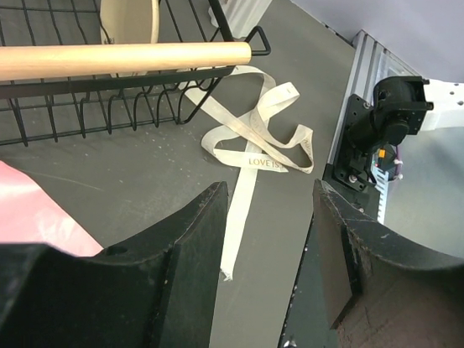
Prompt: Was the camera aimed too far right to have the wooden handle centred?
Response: Yes.

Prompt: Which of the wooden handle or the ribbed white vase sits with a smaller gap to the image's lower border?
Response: The wooden handle.

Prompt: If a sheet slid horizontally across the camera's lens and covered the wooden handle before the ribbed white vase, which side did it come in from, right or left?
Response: Left.

